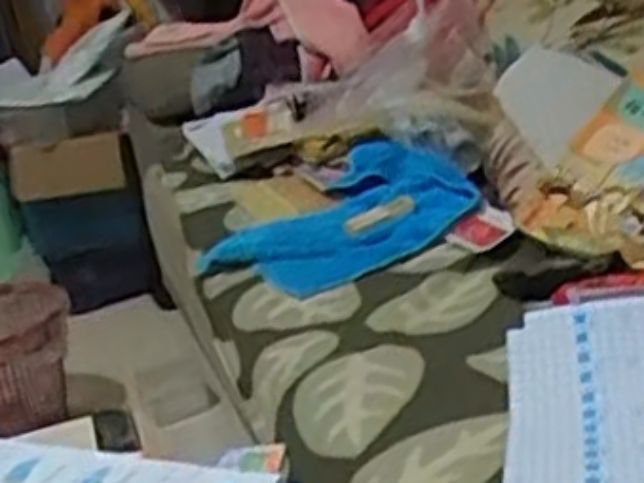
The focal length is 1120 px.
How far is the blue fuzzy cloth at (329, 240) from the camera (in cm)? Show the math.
Endpoints: (197, 267), (482, 198)
Real size ≈ 36.9 cm
Size in the image = √((482 - 197)² + (267 - 198)²) = 293 px
Depth = focal length × real size / size in the image = 1120 × 36.9 / 293 = 141.1 cm
